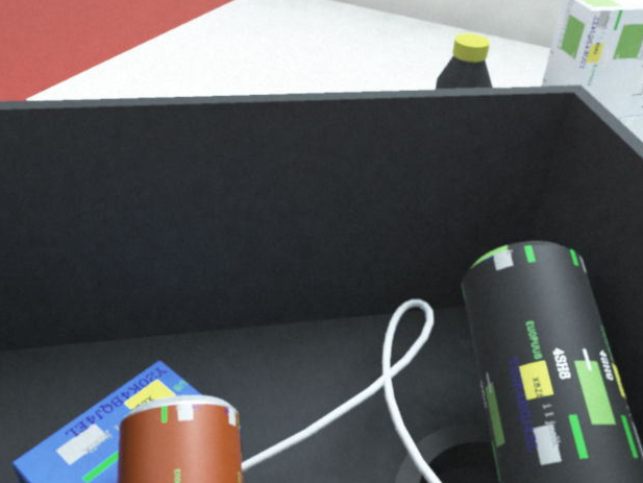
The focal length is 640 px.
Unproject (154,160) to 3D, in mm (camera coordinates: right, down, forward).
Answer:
(-89, -44, 345)

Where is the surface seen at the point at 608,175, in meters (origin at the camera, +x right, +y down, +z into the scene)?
(0.153, -0.035, 0.333)

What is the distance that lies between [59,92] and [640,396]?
0.634 meters

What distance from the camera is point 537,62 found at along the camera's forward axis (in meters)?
0.826

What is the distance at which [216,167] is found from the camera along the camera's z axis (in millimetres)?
354

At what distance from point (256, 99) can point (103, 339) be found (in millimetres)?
195

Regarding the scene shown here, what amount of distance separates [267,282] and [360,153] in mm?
107

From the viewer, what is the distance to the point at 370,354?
421mm

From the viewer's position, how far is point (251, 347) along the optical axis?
42.2cm

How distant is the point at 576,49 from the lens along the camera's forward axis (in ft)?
1.562

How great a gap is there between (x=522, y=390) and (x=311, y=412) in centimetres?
14.4

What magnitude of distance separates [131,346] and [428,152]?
0.226 metres

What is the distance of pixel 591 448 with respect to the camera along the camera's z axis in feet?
0.859

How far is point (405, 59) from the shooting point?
812 mm

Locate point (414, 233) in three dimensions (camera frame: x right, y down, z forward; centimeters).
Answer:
(5.9, -0.5, 40.7)

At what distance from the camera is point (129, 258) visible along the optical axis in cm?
38.4

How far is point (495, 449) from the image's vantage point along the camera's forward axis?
0.964 feet
